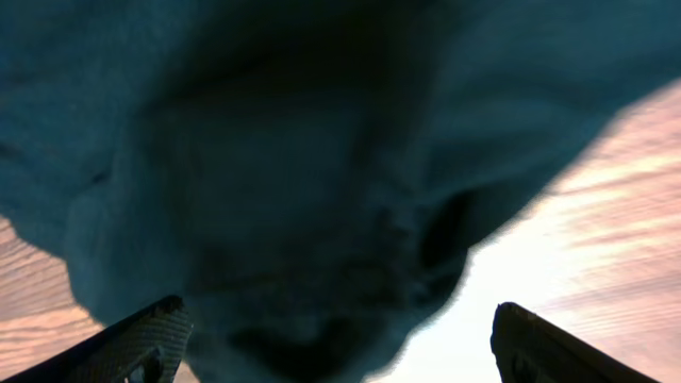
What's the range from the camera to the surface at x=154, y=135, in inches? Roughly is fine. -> approx. 6 inches
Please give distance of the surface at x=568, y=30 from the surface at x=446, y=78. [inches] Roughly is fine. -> approx. 2 inches
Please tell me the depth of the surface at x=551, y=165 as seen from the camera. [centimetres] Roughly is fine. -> approx. 14 centimetres
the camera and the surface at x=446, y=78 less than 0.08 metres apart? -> no
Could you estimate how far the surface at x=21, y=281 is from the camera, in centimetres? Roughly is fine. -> approx. 19 centimetres
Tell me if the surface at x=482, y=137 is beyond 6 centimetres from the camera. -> yes
